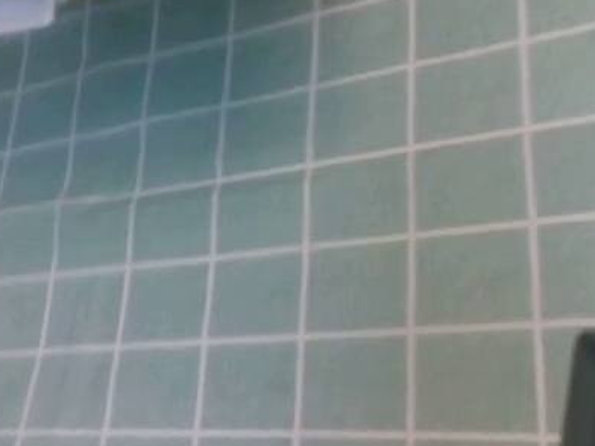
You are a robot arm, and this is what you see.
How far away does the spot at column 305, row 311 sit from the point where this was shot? Around 37.7 centimeters.
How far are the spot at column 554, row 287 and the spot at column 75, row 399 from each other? They're about 22.0 centimeters apart.
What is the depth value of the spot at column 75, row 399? That's 41.8 centimeters.
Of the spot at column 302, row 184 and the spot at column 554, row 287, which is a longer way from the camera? I'd go with the spot at column 302, row 184.
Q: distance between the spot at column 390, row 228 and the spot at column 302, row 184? Roughly 4.9 centimeters in a straight line.
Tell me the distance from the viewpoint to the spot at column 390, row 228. Close to 37.2 centimeters.
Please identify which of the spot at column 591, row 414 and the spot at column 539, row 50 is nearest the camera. It looks like the spot at column 591, row 414 is nearer.
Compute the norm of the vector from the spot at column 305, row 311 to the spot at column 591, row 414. Roughly 28.0 centimeters.
